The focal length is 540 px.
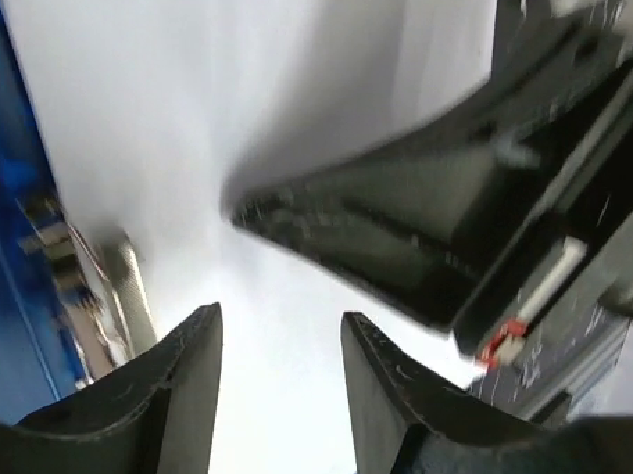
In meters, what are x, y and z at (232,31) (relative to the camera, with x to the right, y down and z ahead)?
(-0.024, -0.059, 0.156)

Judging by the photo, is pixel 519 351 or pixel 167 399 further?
pixel 519 351

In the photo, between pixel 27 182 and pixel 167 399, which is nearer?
pixel 167 399

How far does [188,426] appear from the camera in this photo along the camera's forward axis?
9.0 cm

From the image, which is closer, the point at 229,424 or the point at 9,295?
the point at 9,295

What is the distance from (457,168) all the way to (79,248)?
111 mm

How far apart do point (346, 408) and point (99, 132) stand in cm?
18.2

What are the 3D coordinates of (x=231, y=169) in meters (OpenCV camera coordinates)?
(-0.027, -0.021, 0.172)

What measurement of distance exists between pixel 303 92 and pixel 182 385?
0.120 m

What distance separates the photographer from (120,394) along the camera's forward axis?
8.3 centimetres

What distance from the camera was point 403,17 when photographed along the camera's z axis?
20.8cm

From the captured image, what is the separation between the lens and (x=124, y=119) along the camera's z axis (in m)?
0.142

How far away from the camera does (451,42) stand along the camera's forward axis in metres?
0.236

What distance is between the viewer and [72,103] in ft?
0.433

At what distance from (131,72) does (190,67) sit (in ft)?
0.059

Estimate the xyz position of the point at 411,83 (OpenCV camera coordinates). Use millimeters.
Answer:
(39, -63, 225)

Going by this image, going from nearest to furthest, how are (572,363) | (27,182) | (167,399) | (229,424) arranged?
(167,399), (27,182), (229,424), (572,363)

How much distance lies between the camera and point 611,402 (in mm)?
784

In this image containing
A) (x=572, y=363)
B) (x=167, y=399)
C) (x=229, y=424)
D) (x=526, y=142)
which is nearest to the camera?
(x=167, y=399)

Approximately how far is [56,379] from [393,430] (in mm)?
113

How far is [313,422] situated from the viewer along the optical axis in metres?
0.248

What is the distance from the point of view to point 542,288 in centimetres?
16.0
